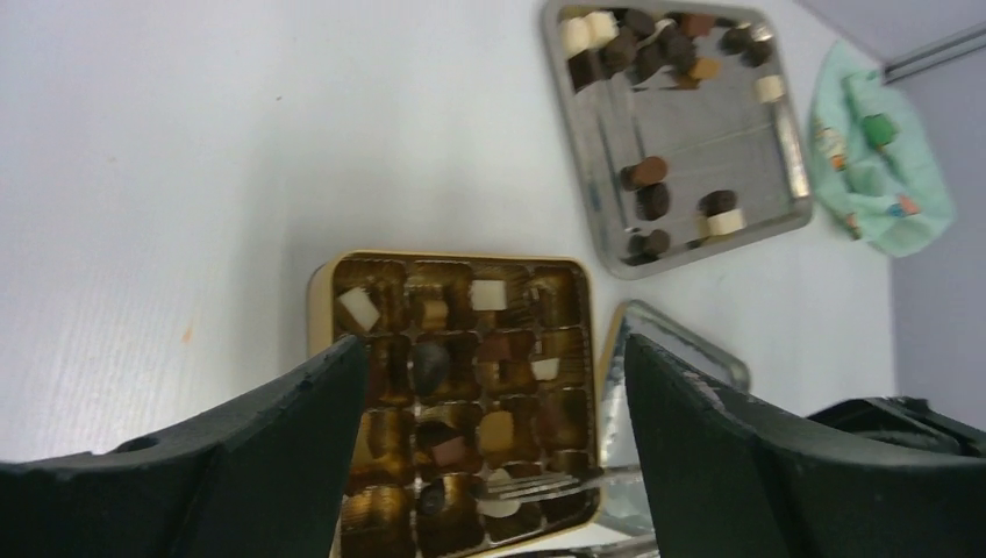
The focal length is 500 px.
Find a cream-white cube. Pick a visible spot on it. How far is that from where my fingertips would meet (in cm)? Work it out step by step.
Where the fingertips would meet: at (494, 343), depth ≈ 14.9 cm
Cream-white cube: at (354, 299), depth ≈ 29.4 cm
Ahead = object depth - fingertip depth = 29.4 - 14.9 = 14.5 cm
Right of the fingertips ≈ -8.4 cm
Down from the fingertips ≈ -0.8 cm
Total distance = √(ahead² + right² + down²) = √(14.5² + (-8.4)² + (-0.8)²) = 16.8 cm
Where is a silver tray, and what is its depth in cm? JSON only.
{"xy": [723, 138], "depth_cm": 53.7}
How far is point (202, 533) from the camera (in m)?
0.065
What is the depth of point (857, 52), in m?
0.725
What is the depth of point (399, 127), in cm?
35.2
